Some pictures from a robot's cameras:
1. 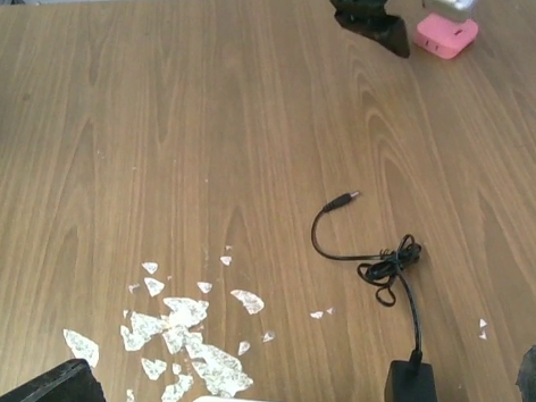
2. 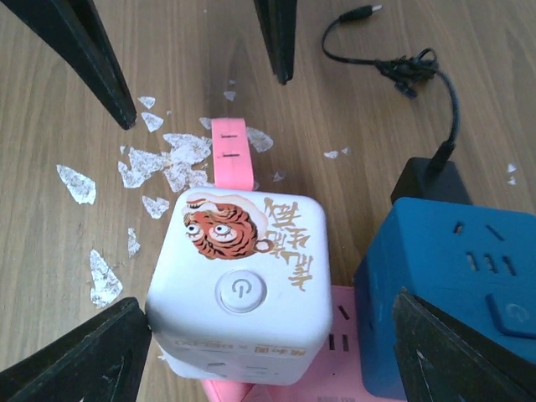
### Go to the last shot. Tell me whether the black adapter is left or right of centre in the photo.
right

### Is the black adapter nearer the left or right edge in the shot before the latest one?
right

